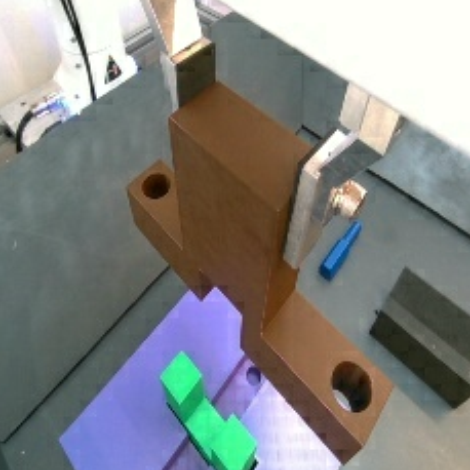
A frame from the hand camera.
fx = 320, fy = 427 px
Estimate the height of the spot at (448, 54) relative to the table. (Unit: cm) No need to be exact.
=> ~38 cm
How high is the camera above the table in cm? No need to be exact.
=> ~41 cm
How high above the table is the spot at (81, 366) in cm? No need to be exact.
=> ~0 cm
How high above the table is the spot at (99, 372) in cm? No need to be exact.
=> ~0 cm
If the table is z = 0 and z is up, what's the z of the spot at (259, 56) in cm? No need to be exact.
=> ~10 cm
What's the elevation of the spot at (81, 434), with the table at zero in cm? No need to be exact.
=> ~5 cm
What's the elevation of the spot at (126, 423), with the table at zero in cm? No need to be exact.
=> ~5 cm
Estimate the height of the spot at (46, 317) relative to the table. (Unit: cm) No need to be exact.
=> ~6 cm
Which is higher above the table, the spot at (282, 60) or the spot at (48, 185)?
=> the spot at (48, 185)
